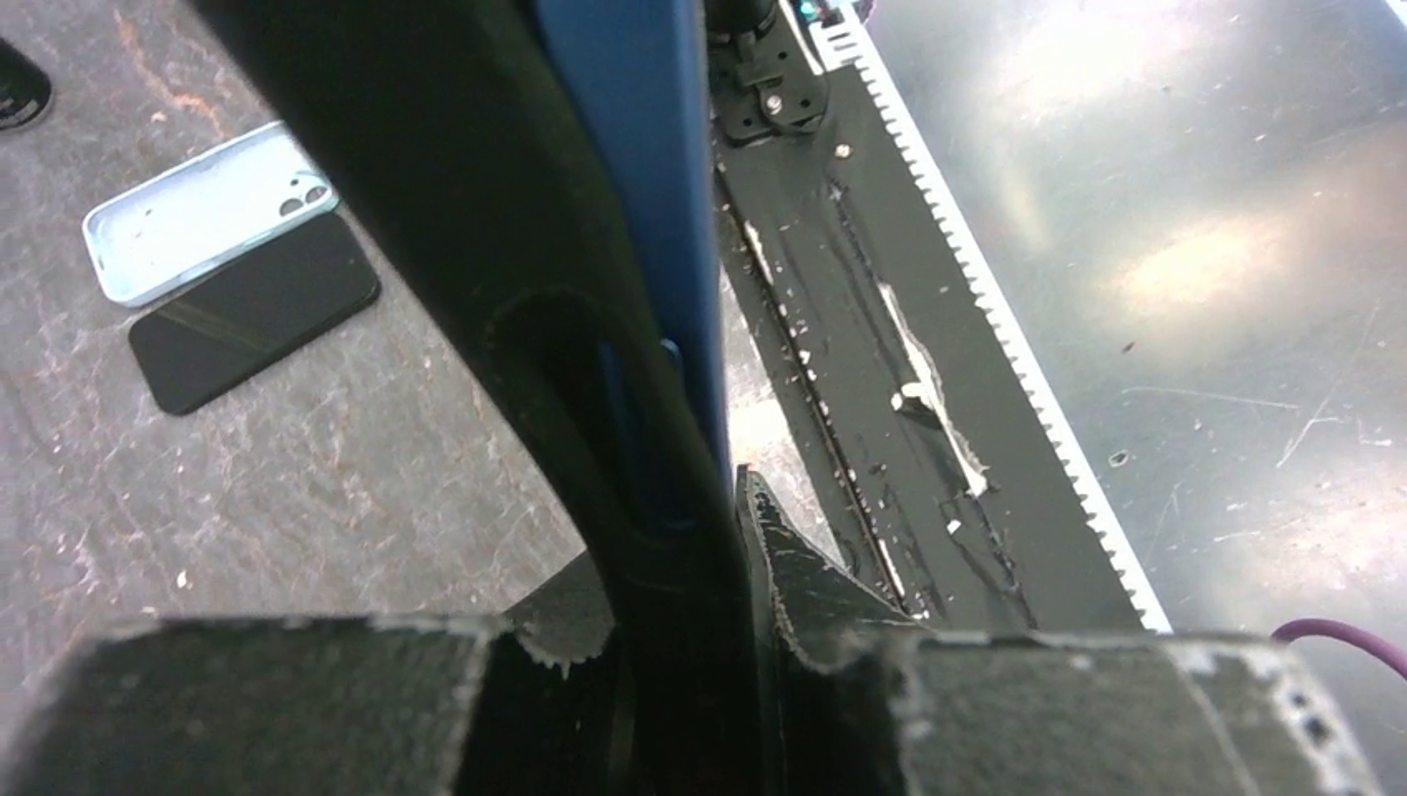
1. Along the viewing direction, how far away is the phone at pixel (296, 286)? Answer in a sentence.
From the viewpoint of this photo, the phone at pixel (296, 286) is 43.9 cm away.
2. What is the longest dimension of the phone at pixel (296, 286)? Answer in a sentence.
The longest visible dimension of the phone at pixel (296, 286) is 14.7 cm.
